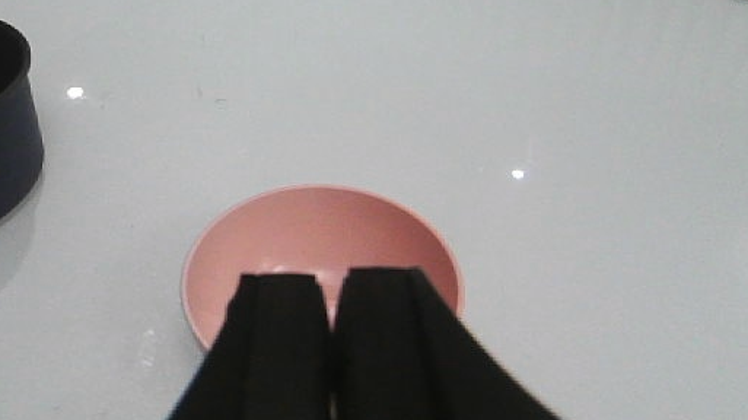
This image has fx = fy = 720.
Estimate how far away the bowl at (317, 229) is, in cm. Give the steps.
Real size ≈ 13.4 cm
Edges: (184, 276), (444, 241)
Size in pixels = √((444 − 184)² + (276 − 241)²) = 262 px
Distance = focal length × real size / size in pixels = 720 × 13.4 / 262 = 36.8 cm
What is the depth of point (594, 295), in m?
0.418
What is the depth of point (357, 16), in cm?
71.3
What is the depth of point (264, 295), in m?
0.104
